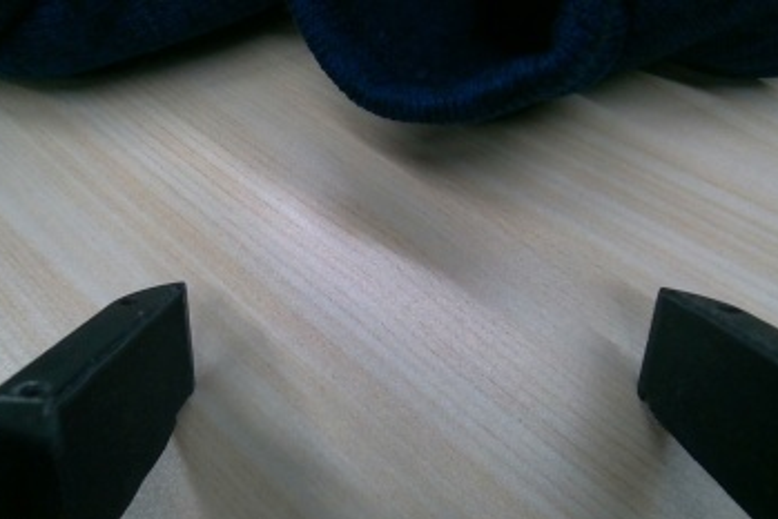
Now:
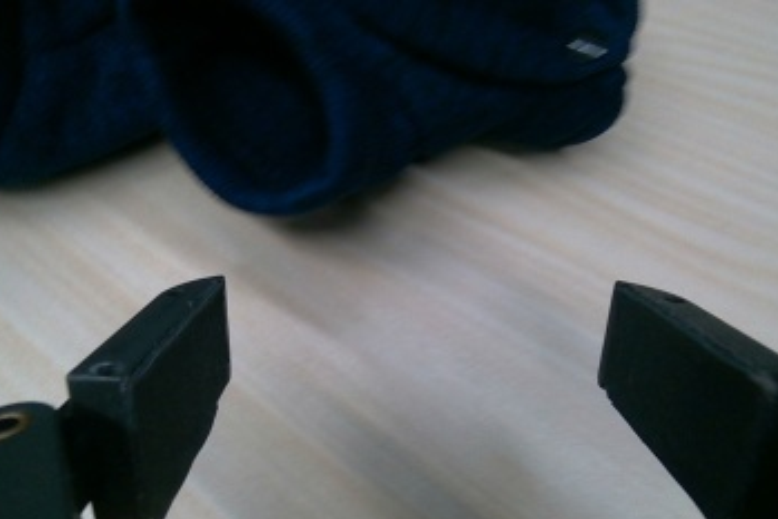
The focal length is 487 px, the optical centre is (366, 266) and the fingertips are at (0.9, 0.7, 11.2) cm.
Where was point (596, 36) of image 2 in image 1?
out of view
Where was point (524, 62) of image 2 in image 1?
out of view
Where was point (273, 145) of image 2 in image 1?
[415, 36]
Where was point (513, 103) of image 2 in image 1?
[746, 0]
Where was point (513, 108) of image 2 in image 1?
[744, 7]
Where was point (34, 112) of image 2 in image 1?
out of view
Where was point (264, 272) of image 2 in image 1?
[383, 211]
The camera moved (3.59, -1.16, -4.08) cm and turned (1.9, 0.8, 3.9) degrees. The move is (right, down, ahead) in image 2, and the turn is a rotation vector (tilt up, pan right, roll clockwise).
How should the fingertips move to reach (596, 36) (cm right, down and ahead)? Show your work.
In image 1: out of view, so can't triangulate
Depth by eye ~ 15.1 cm
Right of the camera = (x - centre x) * depth / focal length = (596 - 366) * 15.1 / 487 = 7.1 cm
Down from the camera = (y - centre y) * depth / focal length = (36 - 266) * 15.1 / 487 = -7.1 cm
From the fingertips = (right, down, depth) - fingertips = (7.1, -7.1, 15.1) - (0.9, 0.7, 11.2) = (6.2, -7.8, 3.9) cm
Would the fingertips close on that exact spot? no
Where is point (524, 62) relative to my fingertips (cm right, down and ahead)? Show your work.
In image 1: out of view, so can't triangulate
Depth by eye ~ 14.9 cm
Right of the camera = (x - centre x) * depth / focal length = (524 - 366) * 14.9 / 487 = 4.8 cm
Down from the camera = (y - centre y) * depth / focal length = (62 - 266) * 14.9 / 487 = -6.2 cm
From the fingertips = (right, down, depth) - fingertips = (4.8, -6.2, 14.9) - (0.9, 0.7, 11.2) = (3.9, -6.9, 3.7) cm
Would the fingertips close on that exact spot? no
